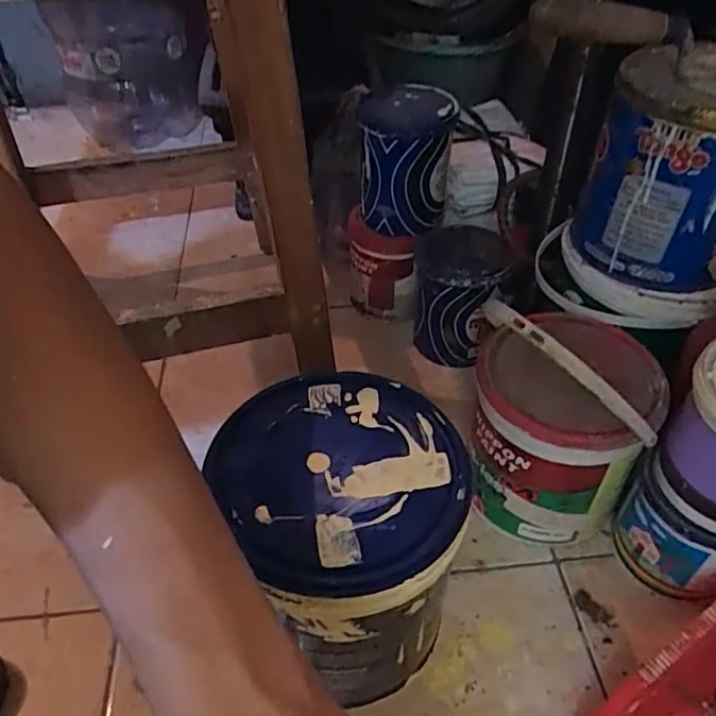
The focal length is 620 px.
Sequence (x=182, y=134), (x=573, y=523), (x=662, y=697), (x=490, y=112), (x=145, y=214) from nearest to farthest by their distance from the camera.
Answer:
(x=662, y=697)
(x=573, y=523)
(x=490, y=112)
(x=145, y=214)
(x=182, y=134)

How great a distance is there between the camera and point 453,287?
658mm

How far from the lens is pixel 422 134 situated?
0.610m

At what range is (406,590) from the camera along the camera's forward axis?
1.186 feet

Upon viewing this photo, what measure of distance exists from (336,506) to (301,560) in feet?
0.136

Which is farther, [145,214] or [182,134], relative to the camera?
[182,134]

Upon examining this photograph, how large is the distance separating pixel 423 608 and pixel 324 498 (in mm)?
101

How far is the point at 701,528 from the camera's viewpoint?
46.4 centimetres

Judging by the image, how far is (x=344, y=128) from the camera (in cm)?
73.1

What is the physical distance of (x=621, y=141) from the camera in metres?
0.500

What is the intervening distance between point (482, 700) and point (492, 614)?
0.229 feet

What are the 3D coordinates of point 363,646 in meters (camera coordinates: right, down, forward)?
(0.004, 0.190, 0.406)

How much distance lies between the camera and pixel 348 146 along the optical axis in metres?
0.746

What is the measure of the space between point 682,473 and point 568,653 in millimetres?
183

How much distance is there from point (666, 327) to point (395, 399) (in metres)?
0.266

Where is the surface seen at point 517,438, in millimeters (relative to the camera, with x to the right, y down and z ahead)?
(128, 64, 493)

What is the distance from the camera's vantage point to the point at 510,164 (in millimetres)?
785

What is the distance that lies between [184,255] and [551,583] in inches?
26.03

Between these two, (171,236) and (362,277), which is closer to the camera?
(362,277)

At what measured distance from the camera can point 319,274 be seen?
1.910ft

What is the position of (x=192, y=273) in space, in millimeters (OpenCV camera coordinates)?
(-239, -122, 889)

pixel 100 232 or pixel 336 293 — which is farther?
pixel 100 232

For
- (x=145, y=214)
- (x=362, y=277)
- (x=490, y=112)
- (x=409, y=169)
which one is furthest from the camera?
(x=145, y=214)
